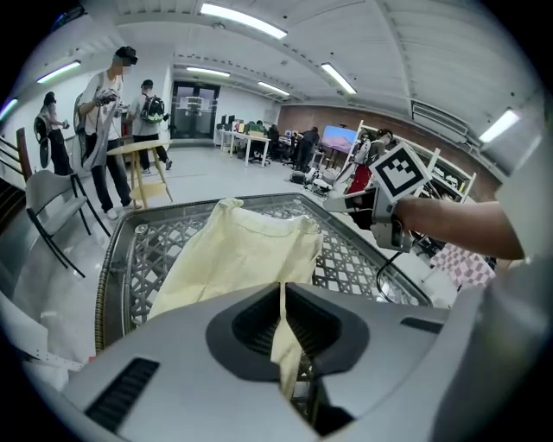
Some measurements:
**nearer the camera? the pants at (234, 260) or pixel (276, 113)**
The pants at (234, 260).

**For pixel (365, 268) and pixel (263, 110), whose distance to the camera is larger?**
Pixel (263, 110).

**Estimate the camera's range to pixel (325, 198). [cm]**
Around 253cm.

